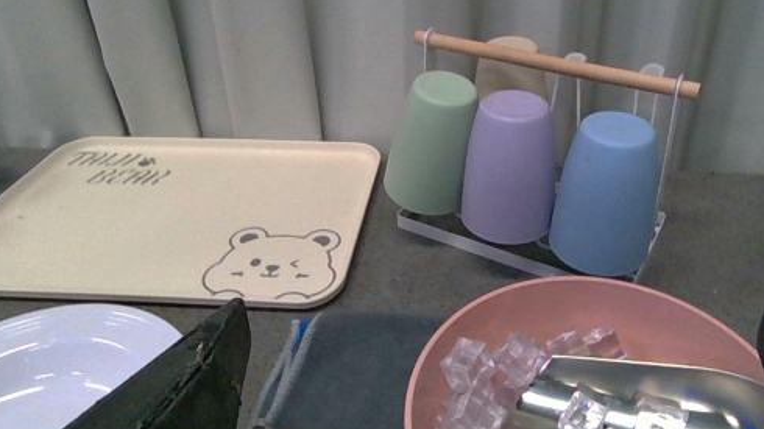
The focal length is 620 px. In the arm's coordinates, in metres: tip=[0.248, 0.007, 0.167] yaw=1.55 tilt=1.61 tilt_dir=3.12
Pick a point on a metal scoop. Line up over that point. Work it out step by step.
Metal scoop: pixel (732, 418)
Spot straight below the gripper: below the image
Offset right in the image: about 0.130 m
Offset up in the image: about 0.137 m
Image right, in the arm's axes = (cos(yaw), sin(yaw)) = (cos(1.55), sin(1.55)) = (0.021, 1.000)
Image up, in the arm's axes = (-sin(yaw), cos(yaw)) = (-1.000, 0.021)
Move = offset right * image right + offset up * image up = 0.130 * (0.021, 1.000) + 0.137 * (-1.000, 0.021) = (-0.134, 0.133) m
New position = tip + move = (0.248, 0.007) + (-0.134, 0.133) = (0.114, 0.140) m
Length of the move = sqrt((-0.134)^2 + 0.133^2) = 0.189 m
Already lined up (within 0.02 m)? 0.189 >= 0.02, so no
